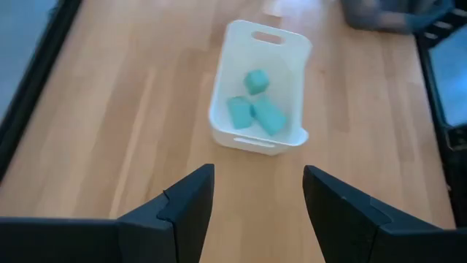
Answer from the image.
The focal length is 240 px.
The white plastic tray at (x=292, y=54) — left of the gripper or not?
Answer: Nope.
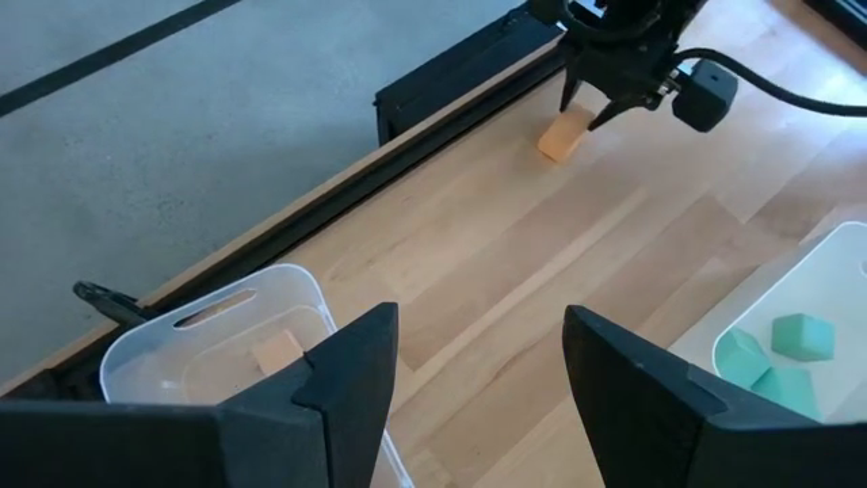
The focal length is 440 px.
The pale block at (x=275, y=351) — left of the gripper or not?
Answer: Yep.
